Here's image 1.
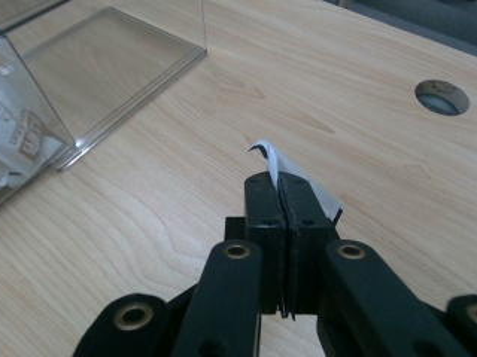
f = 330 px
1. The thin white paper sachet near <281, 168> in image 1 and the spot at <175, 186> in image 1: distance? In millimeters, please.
Roughly 141 mm
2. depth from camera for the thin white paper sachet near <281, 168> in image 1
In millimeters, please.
Roughly 123 mm
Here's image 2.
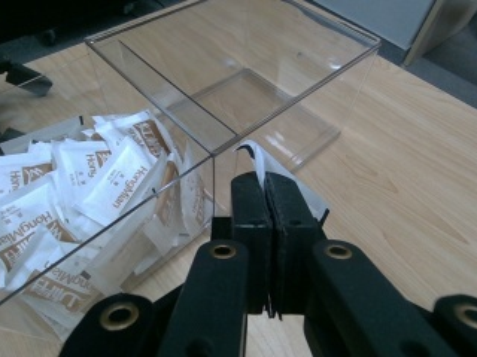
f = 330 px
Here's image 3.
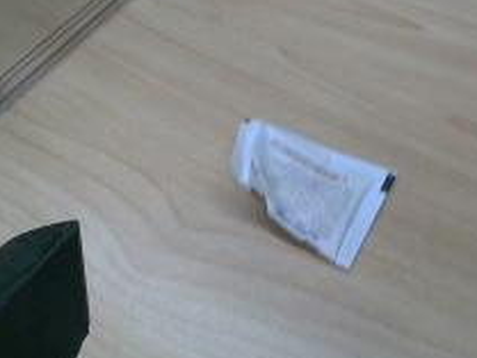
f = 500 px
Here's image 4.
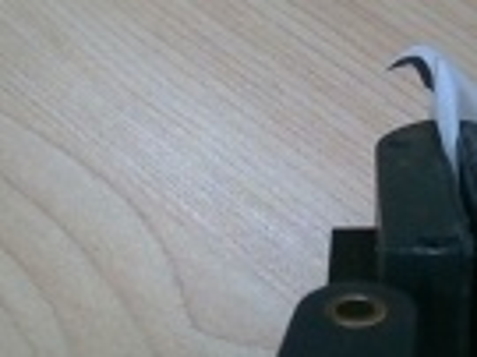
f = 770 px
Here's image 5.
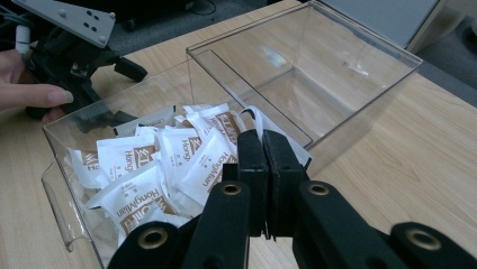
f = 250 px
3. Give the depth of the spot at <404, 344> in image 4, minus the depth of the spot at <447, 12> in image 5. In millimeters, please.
-1179 mm
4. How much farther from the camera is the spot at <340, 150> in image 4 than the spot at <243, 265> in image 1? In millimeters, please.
110 mm
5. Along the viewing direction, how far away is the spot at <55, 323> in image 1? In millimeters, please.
Roughly 196 mm
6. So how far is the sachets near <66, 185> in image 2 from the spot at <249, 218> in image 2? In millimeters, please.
Roughly 185 mm
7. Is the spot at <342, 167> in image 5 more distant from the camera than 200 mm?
Yes
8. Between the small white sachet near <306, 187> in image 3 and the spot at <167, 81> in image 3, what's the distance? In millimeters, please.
Roughly 96 mm
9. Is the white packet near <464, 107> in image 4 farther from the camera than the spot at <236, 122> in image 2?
No
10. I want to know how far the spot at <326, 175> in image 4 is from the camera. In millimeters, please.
Roughly 175 mm
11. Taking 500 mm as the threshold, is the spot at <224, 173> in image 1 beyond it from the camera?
No
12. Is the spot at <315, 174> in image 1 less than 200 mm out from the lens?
No
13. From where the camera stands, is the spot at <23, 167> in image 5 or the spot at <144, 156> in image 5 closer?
The spot at <144, 156> in image 5
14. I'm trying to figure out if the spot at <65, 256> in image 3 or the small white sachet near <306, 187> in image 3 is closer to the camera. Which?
The spot at <65, 256> in image 3
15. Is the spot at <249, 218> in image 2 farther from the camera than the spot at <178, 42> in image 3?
No
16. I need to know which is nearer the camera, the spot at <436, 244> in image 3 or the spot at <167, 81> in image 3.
The spot at <436, 244> in image 3
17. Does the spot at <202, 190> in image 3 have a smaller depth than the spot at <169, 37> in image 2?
Yes
